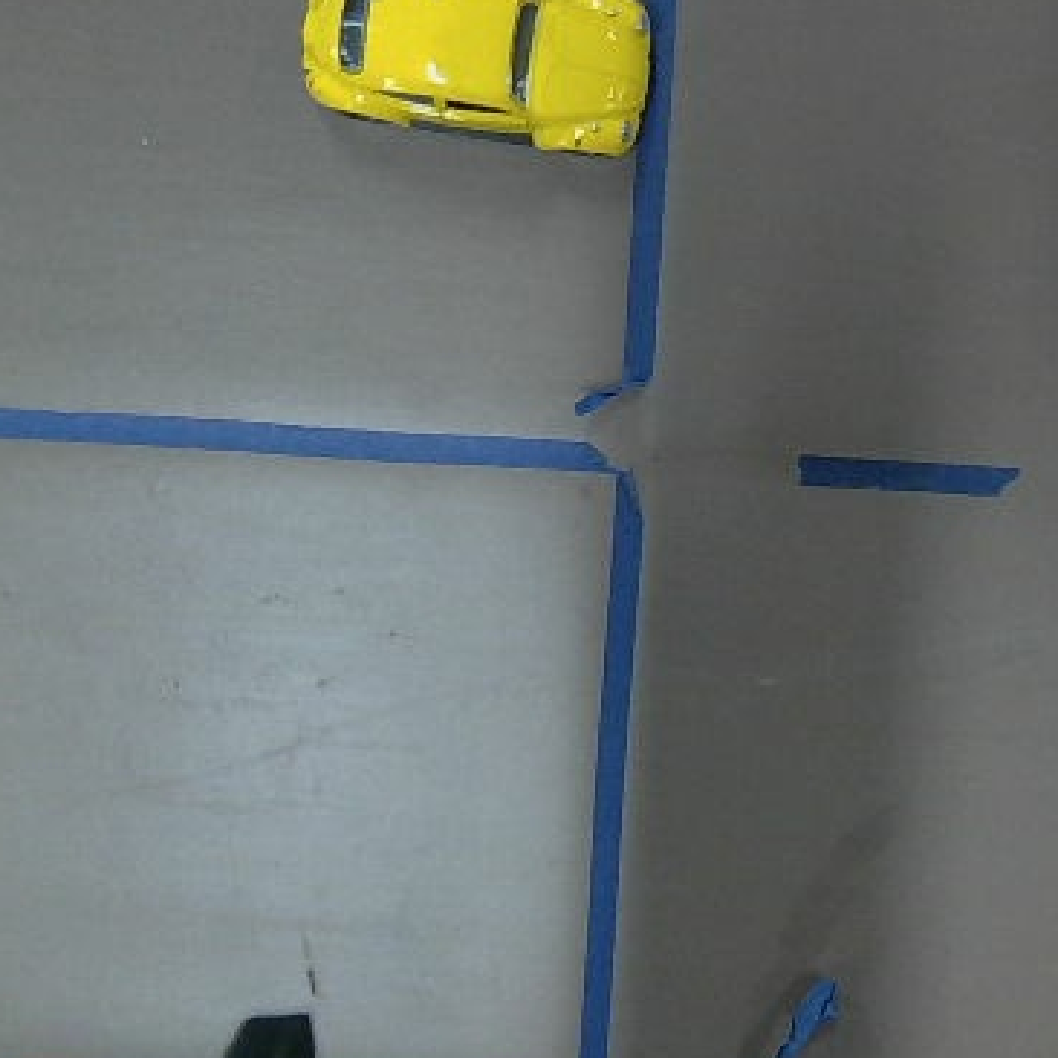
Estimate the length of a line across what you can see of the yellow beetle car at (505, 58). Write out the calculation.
Actual span ≈ 10.4 cm
Edges: (306, 29), (646, 80)
Span in pixels = √((646 - 306)² + (80 - 29)²) = 344 px
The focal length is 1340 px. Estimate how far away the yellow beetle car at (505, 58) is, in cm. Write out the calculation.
Distance from the camera = focal length × actual span / span in pixels = 1340 × 10.4 / 344 = 40.5 cm
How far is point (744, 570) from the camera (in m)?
0.458
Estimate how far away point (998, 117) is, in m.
0.433
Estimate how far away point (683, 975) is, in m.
0.485
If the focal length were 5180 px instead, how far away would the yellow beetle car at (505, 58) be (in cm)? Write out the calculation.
Distance from the camera = focal length × actual span / span in pixels = 5180 × 10.4 / 344 = 156.6 cm
